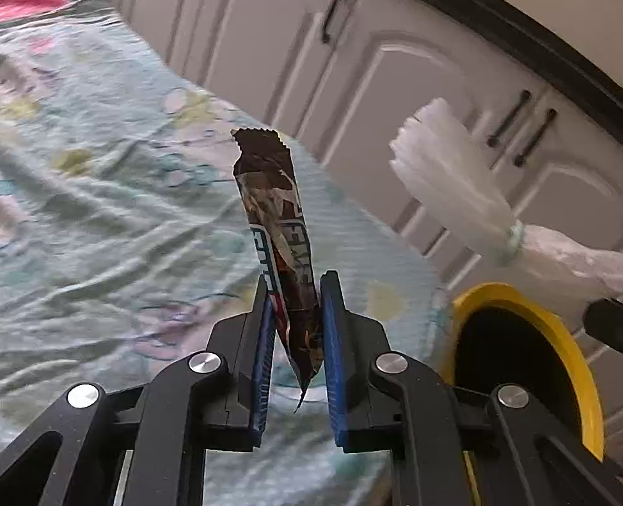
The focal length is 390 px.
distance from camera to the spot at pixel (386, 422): 7.1 centimeters
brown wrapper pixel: (278, 229)
